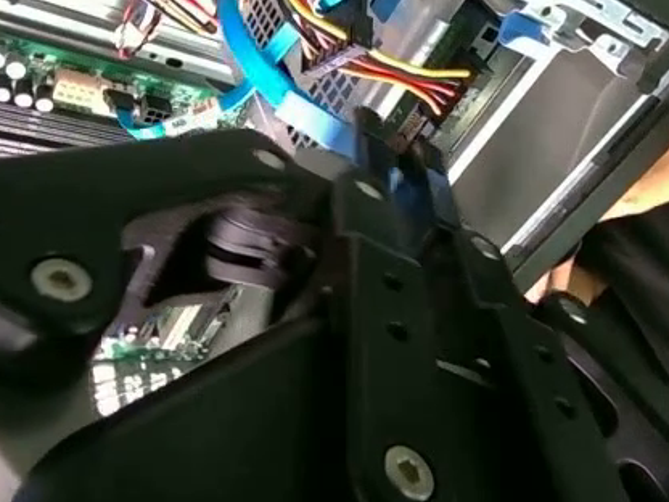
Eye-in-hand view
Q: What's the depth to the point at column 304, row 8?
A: ~0.161 metres.
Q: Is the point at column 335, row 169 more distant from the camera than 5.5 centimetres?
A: Yes.
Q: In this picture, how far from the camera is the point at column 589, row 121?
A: ~0.245 metres.
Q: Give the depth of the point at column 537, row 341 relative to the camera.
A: ~0.097 metres.
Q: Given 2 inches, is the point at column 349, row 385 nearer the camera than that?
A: No.
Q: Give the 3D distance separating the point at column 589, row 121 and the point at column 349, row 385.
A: ~0.208 metres.
